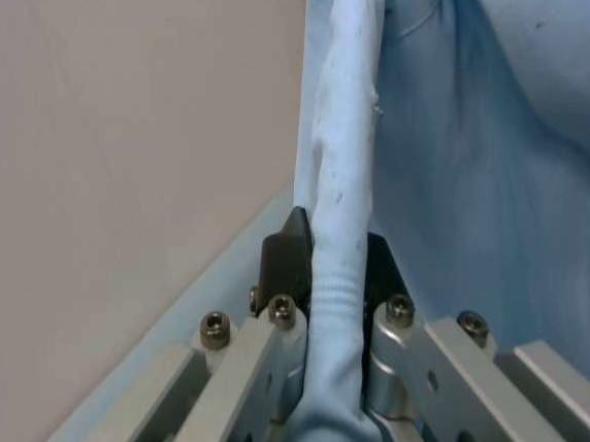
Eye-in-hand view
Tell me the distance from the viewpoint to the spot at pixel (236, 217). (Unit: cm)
80.1 cm
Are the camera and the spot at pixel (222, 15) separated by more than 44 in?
no
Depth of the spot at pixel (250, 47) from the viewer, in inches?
34.2 in
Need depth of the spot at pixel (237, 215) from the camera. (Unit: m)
0.804 m
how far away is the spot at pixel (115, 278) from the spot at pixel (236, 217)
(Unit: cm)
29.1 cm
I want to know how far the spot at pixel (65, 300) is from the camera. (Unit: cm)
53.9 cm
